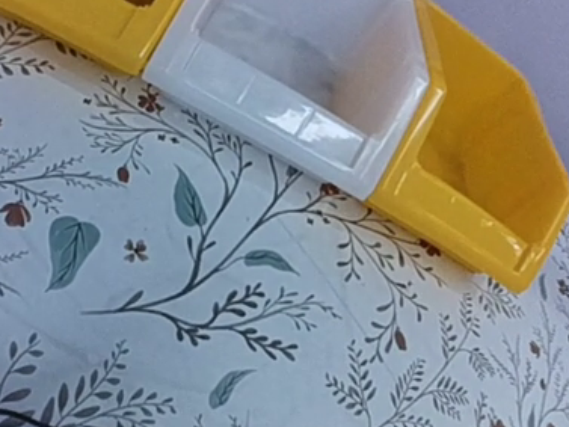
Is pixel <221, 6> more in the foreground than pixel <269, 264>?
(a) Yes (b) No
-> (b) No
Is pixel <432, 41> more in the foreground than pixel <456, 162>?
(a) Yes (b) No
-> (a) Yes
Is pixel <70, 103> more in the foreground than pixel <527, 388>?
(a) No (b) Yes
-> (b) Yes
distance camera pixel <498, 239>
(a) 14.5 centimeters (b) 26.7 centimeters (c) 7.9 centimeters (d) 4.3 centimeters
-> (b) 26.7 centimeters
How far would I have to move to get from pixel <70, 103> to pixel <527, 388> in a straight line?
(a) 30.0 centimeters (b) 14.5 centimeters
-> (a) 30.0 centimeters
Estimate the distance that separates pixel <432, 41> and pixel <269, 264>.
(a) 16.3 centimeters (b) 22.9 centimeters (c) 11.6 centimeters
-> (a) 16.3 centimeters
